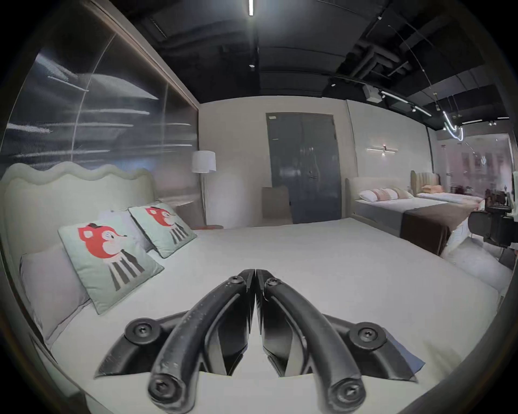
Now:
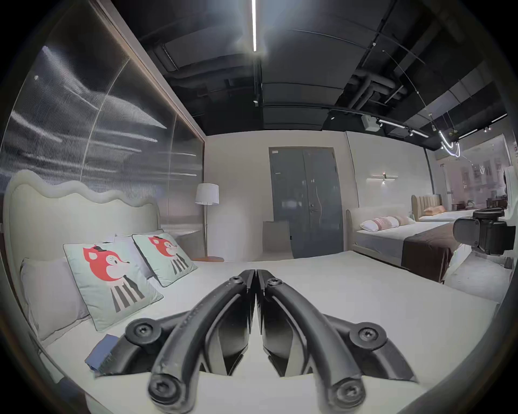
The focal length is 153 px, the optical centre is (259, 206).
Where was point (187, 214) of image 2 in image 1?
[184, 184]
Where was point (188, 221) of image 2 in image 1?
[185, 191]
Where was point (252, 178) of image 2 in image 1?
[249, 144]
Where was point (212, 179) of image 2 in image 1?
[208, 147]
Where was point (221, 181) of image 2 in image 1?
[217, 148]
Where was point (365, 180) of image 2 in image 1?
[365, 150]
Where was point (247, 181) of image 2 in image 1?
[244, 148]
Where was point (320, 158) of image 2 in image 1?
[319, 125]
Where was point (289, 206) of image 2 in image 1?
[288, 173]
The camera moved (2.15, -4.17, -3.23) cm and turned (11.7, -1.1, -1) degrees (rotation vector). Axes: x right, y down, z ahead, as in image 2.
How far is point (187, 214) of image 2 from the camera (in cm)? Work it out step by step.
In image 1: (184, 184)
Lens distortion: too large to triangulate
Depth by eye ≈ 225.8 cm
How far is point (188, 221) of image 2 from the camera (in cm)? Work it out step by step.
In image 1: (185, 191)
Lens distortion: too large to triangulate
Depth by eye ≈ 227.7 cm
